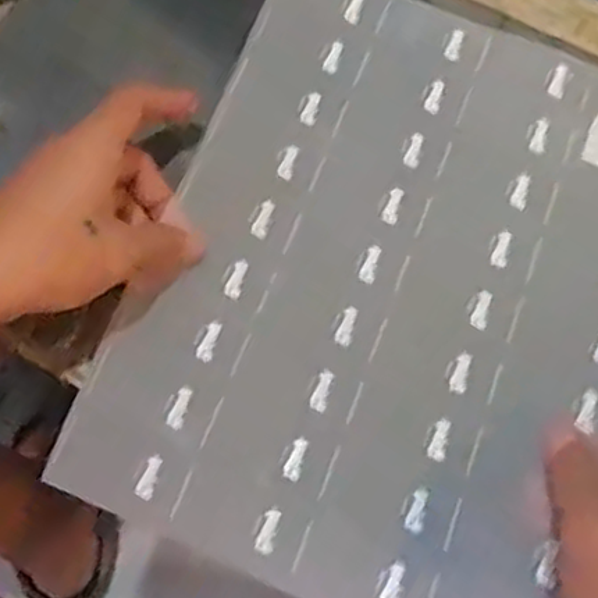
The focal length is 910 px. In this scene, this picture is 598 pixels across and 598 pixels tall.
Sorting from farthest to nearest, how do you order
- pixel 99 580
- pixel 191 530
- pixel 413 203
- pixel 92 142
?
1. pixel 99 580
2. pixel 413 203
3. pixel 191 530
4. pixel 92 142

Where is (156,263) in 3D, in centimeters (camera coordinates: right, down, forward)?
(-7.3, -1.8, 46.3)

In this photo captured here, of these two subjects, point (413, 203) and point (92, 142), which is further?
point (413, 203)

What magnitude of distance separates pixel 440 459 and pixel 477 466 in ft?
0.059

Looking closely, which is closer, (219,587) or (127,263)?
(127,263)

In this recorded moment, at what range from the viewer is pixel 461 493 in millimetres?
459

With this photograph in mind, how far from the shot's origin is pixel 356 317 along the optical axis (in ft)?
1.590

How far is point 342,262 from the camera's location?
49.1 cm

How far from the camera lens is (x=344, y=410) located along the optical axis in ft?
1.543

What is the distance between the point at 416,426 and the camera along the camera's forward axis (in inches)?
18.50

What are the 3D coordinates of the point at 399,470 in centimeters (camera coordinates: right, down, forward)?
(4.9, 8.3, 46.3)

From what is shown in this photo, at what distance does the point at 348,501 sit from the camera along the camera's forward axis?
1.504 ft

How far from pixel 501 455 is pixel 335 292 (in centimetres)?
11.4

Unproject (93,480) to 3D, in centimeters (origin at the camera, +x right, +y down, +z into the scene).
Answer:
(-10.0, 8.7, 45.0)

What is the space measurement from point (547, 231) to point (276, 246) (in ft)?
0.483

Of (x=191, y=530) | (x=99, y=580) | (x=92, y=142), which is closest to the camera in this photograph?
(x=92, y=142)

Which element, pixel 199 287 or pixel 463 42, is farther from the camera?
pixel 463 42

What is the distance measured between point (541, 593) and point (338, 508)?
9.8 cm

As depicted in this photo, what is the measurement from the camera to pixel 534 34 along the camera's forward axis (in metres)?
0.531

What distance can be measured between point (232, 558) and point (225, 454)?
48 millimetres

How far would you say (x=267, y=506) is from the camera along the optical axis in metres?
0.457

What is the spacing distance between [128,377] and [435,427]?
15.5 cm

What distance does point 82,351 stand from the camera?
46.8 cm
